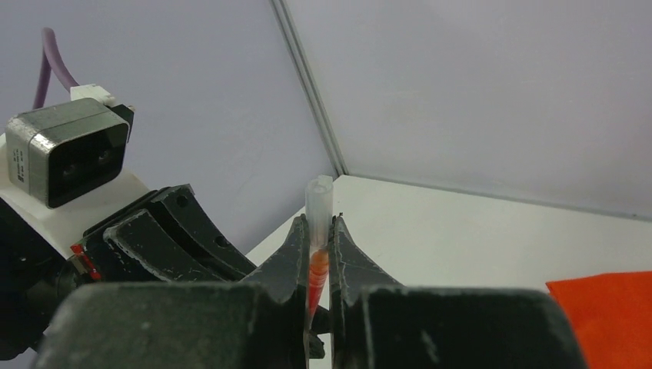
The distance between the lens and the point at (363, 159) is 38.1 inches.
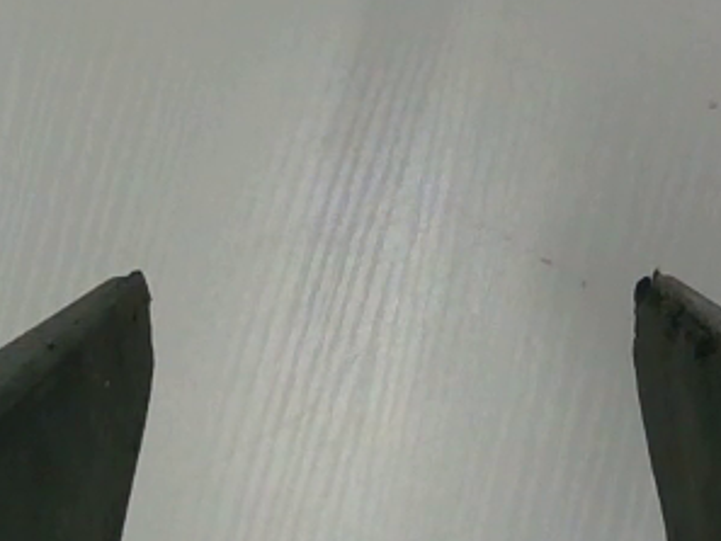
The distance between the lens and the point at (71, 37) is 10.6 inches.
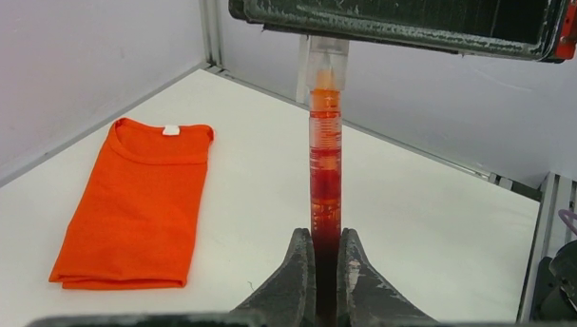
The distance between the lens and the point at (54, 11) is 24.8 inches.
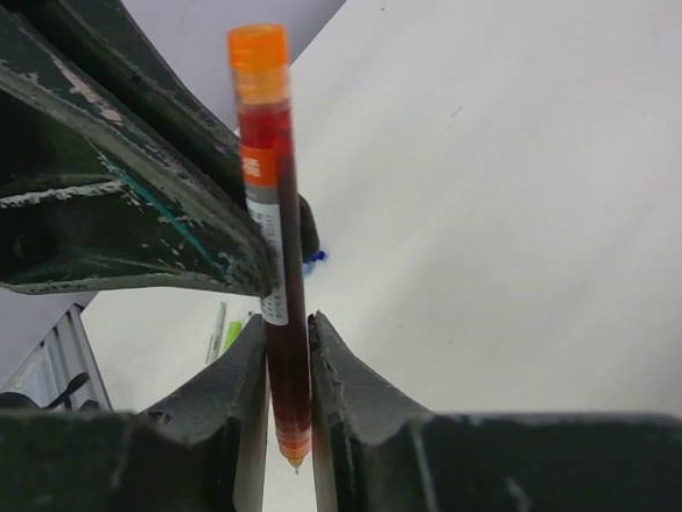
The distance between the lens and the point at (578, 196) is 14.6 inches.
